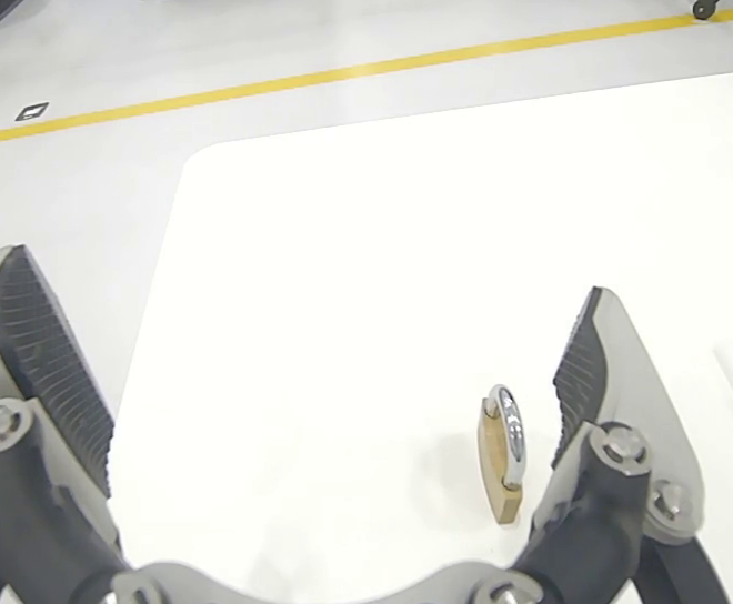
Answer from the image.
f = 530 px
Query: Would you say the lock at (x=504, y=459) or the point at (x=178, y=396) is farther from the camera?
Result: The farther one is the point at (x=178, y=396).
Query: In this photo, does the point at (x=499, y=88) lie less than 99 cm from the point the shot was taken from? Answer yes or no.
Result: No.
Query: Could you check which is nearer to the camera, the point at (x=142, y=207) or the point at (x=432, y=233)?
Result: The point at (x=432, y=233) is closer.
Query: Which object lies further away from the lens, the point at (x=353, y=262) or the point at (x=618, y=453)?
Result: That's the point at (x=353, y=262).
